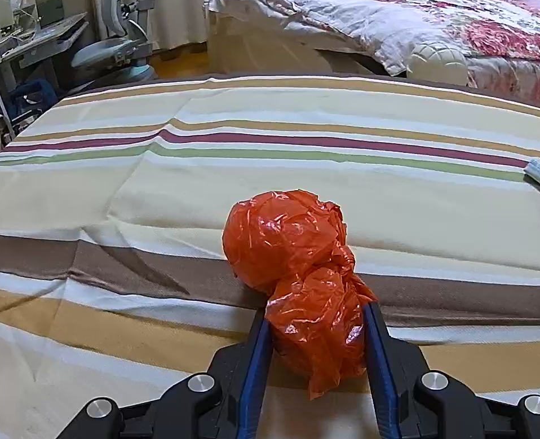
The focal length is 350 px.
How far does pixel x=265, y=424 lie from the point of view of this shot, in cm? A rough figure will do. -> 11 cm.
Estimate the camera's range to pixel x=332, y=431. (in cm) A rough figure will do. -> 11 cm.
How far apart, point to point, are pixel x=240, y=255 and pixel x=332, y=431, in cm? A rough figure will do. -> 7 cm.
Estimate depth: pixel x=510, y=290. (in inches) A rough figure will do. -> 5 in.
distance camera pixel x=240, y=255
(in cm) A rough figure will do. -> 12 cm.
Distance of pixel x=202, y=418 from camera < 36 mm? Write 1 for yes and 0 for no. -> 0
